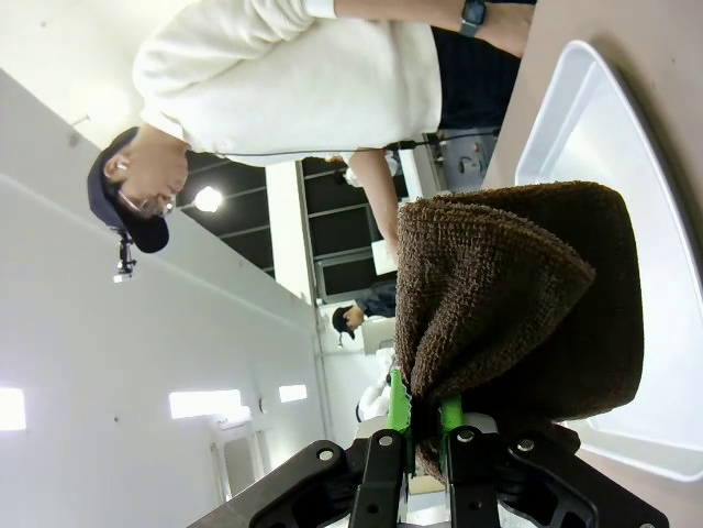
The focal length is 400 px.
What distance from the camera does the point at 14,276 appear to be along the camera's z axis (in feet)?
4.298

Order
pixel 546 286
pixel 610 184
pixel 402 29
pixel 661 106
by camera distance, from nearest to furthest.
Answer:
pixel 546 286 → pixel 661 106 → pixel 610 184 → pixel 402 29

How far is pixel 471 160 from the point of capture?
2318mm

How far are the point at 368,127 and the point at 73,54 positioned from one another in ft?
9.886

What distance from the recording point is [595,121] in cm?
29.2

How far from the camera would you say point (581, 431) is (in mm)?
395

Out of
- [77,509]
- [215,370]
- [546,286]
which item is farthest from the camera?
[215,370]

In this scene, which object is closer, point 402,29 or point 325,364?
point 402,29

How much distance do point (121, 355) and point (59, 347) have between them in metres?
0.463

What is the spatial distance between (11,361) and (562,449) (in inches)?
72.10

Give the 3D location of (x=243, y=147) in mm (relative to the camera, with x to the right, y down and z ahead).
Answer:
(-188, -236, 698)

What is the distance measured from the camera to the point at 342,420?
5.130 meters

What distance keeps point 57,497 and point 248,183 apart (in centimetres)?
480.3

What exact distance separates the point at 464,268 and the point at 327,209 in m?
5.823

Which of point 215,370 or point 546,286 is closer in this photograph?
point 546,286

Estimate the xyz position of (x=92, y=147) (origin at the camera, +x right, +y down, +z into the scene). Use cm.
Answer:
(-148.0, -75.1, 194.5)

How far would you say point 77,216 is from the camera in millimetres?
1782

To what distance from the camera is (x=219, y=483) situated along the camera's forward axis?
254.3cm

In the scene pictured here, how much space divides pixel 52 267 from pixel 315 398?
13.765ft

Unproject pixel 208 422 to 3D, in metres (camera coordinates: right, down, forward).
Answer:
(-0.994, 1.060, 2.660)

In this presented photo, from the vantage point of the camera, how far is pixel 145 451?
6.302 ft

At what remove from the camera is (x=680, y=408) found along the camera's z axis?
219 millimetres

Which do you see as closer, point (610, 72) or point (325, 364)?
point (610, 72)
